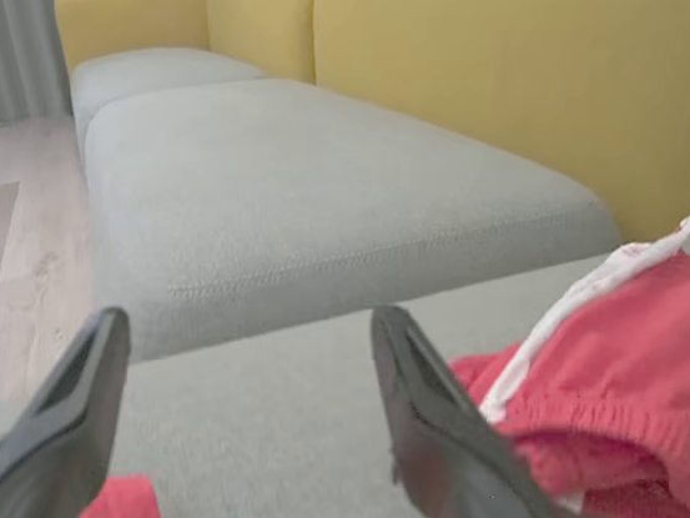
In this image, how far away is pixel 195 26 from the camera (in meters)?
2.54

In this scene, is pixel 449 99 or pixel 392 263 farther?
pixel 449 99

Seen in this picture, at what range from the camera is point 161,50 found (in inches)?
93.83

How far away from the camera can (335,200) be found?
657 mm

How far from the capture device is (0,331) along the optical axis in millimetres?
1103

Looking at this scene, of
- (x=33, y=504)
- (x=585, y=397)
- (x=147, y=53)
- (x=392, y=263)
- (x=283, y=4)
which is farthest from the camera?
(x=147, y=53)

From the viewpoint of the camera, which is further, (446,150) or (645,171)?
(446,150)

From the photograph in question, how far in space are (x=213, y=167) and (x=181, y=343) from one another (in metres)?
0.31

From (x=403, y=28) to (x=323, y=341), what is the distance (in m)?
0.92

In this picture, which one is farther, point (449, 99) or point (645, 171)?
point (449, 99)

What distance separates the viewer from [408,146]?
0.83 meters

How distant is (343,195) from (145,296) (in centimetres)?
24.1

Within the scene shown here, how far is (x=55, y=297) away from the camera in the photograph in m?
1.23

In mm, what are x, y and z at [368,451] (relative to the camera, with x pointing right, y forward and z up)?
(10, 277, -87)

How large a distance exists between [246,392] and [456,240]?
360 millimetres

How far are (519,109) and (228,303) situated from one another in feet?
1.82

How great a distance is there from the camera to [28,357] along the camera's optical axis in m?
1.02

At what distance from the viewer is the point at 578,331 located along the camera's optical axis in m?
0.30

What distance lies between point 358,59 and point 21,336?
35.57 inches

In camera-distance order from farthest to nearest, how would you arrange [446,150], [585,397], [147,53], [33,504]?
[147,53], [446,150], [585,397], [33,504]

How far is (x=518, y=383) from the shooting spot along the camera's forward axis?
0.861 feet

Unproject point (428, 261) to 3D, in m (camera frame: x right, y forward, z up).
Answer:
(0.080, 0.620, -0.003)

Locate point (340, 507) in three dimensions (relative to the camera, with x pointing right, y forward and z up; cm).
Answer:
(-0.2, 24.6, -10.1)
